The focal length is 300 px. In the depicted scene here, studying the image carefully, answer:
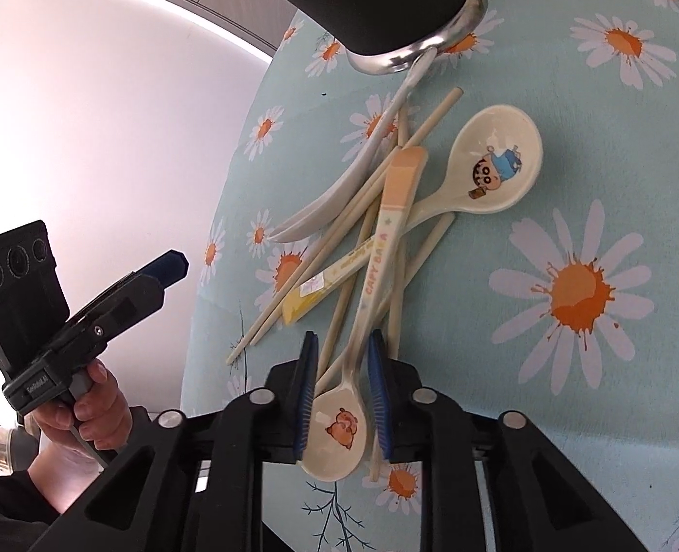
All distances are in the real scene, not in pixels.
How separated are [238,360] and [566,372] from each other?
0.204m

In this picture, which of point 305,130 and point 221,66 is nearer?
point 305,130

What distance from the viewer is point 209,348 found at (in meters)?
0.245

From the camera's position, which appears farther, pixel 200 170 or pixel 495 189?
pixel 200 170

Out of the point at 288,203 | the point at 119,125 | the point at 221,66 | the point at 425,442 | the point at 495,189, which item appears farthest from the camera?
the point at 221,66

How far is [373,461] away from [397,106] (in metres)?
0.175

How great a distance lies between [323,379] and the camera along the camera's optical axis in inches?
5.60

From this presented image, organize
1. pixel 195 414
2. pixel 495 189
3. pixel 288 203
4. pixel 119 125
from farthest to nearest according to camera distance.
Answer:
pixel 119 125, pixel 195 414, pixel 288 203, pixel 495 189

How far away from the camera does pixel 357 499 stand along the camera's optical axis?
0.387 feet

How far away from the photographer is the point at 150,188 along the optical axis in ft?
3.585

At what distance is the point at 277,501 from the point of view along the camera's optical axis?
154 millimetres

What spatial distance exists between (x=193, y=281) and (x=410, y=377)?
142.8 cm

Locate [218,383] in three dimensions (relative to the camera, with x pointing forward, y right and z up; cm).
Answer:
(22.4, -10.1, -9.0)

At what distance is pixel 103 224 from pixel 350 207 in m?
1.315

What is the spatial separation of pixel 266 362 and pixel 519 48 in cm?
23.7

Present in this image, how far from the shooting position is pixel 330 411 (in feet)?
0.451

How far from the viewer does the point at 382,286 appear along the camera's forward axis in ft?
0.384

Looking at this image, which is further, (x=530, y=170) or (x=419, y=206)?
(x=419, y=206)

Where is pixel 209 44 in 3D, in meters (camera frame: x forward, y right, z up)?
(1.083, -0.676, 1.186)

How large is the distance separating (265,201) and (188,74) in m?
1.420

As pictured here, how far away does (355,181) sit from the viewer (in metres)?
0.143

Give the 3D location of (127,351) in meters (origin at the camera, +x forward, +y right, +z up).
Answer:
(1.105, -0.988, -0.361)

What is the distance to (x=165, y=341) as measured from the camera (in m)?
1.237
